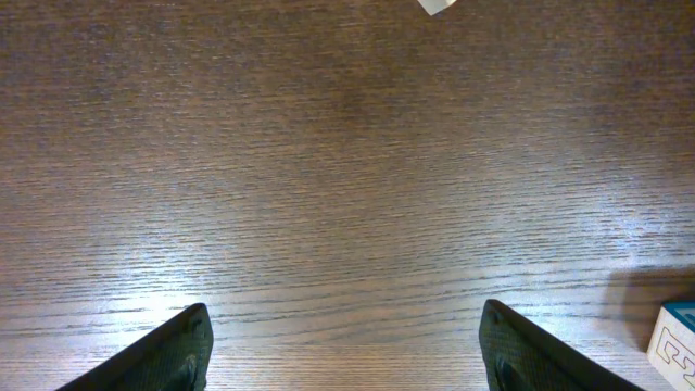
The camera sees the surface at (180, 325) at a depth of 7.9 centimeters.
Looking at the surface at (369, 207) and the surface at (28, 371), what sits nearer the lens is the surface at (369, 207).
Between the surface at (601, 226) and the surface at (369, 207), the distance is 9.6 centimeters.
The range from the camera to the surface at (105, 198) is 14.7 centimeters.
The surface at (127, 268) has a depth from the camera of 16.0 centimeters.
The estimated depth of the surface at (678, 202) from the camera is 13.9 centimeters.
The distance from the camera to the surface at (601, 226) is 14.4 centimeters.
